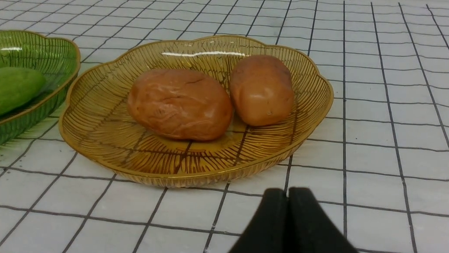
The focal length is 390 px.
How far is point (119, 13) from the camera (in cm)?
64.9
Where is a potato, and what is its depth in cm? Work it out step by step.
Location: (178, 99)
Edges: (127, 101), (232, 107)
Apparent span = √((232 - 127)² + (107 - 101)²) = 105 px
Actual span ≈ 9.2 cm
Depth = focal length × actual span / apparent span = 390 × 9.2 / 105 = 34.2 cm
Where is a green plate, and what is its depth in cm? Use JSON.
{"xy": [27, 50], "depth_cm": 48.1}
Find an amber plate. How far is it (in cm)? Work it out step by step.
Location: (156, 161)
Edges: (59, 125), (333, 98)
Apparent span = √((333 - 59)² + (125 - 98)²) = 275 px
Actual span ≈ 24.2 cm
Depth = focal length × actual span / apparent span = 390 × 24.2 / 275 = 34.3 cm
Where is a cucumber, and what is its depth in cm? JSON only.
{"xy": [15, 83], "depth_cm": 39.5}
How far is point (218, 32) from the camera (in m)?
0.59
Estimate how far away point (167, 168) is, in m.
0.34
